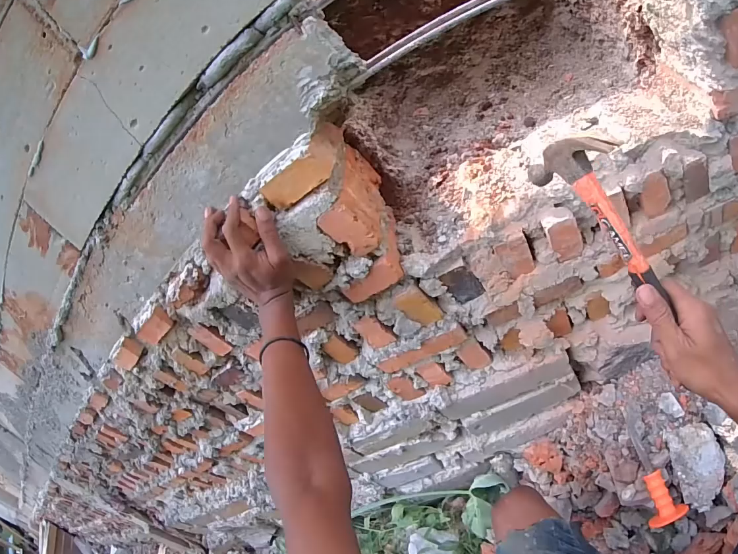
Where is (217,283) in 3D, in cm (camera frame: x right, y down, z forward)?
(-20.9, 0.4, 52.8)

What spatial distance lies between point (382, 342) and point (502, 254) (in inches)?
9.03

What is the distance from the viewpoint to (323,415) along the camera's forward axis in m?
0.38

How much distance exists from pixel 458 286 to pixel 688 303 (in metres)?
0.33

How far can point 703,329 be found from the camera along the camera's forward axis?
236 millimetres

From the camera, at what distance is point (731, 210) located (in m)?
0.42

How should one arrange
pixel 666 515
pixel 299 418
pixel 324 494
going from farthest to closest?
pixel 666 515 → pixel 299 418 → pixel 324 494

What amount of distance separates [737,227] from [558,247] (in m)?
0.33

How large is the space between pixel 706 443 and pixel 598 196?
497 mm

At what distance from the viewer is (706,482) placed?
1.369 ft

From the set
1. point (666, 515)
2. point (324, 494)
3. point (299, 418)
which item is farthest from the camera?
point (666, 515)

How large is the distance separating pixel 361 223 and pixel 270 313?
14.9cm

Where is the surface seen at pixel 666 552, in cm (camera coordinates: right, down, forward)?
(53.4, 51.9, 47.2)

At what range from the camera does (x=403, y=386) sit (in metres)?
0.69

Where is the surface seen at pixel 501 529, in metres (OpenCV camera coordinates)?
(0.188, 0.390, 0.515)

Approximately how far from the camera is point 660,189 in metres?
0.42

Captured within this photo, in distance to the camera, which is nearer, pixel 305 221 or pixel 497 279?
pixel 305 221

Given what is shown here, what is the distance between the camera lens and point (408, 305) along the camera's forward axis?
57.1cm

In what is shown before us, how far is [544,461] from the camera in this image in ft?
2.41

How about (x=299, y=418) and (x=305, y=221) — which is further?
(x=305, y=221)

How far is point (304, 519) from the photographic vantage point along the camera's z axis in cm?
27.9

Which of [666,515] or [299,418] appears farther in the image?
[666,515]

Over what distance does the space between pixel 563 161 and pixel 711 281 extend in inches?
19.08
